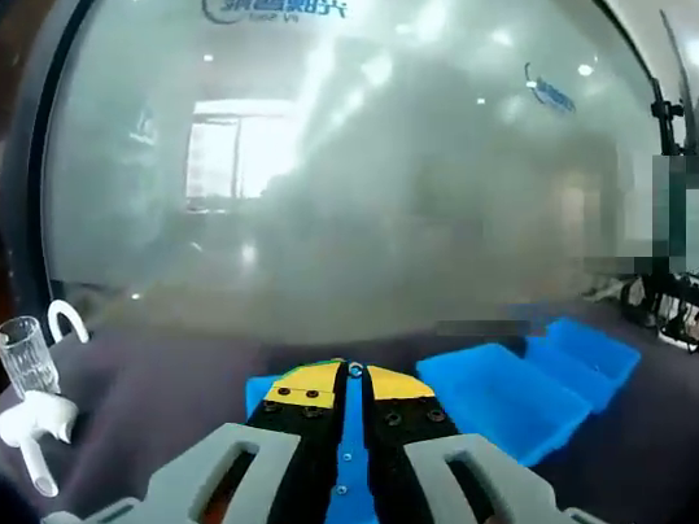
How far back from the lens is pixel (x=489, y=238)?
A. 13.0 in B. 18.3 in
B
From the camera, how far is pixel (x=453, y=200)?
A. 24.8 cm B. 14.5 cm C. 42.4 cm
C
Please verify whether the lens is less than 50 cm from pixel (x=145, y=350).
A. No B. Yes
B
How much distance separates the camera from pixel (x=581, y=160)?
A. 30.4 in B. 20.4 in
B
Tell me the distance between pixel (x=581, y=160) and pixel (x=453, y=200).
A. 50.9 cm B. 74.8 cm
A
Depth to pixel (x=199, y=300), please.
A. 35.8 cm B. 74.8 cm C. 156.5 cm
A
